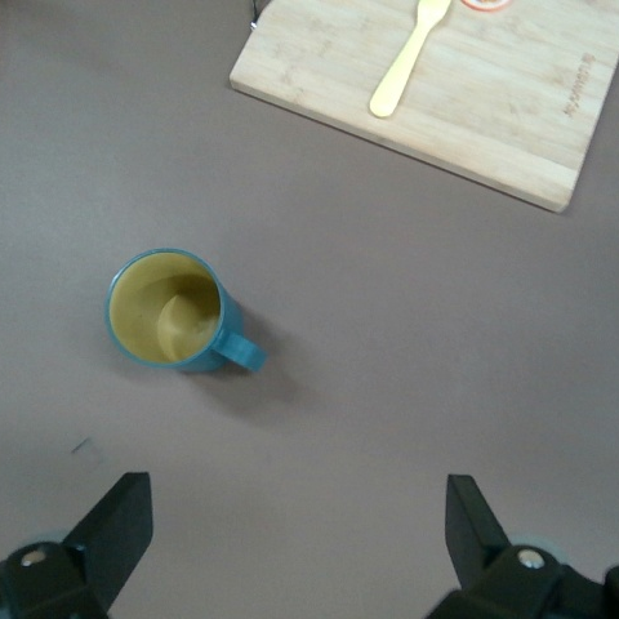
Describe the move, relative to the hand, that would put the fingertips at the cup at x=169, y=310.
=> Approximately 5.0 inches to the left, 1.7 inches up and 10.6 inches forward.
